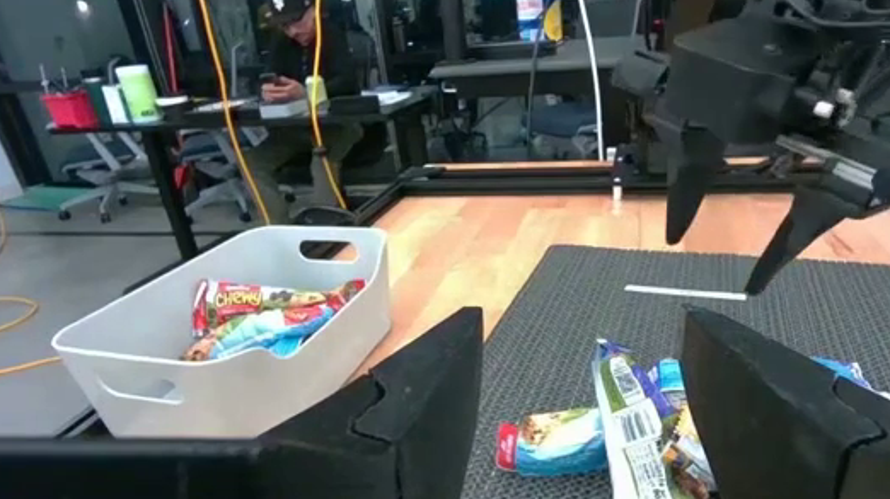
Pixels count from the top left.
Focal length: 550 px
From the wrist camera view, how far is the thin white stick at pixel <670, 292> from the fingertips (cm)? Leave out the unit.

40.7

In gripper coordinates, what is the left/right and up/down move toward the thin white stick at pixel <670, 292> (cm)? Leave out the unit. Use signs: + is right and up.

[12.3, -16.2]

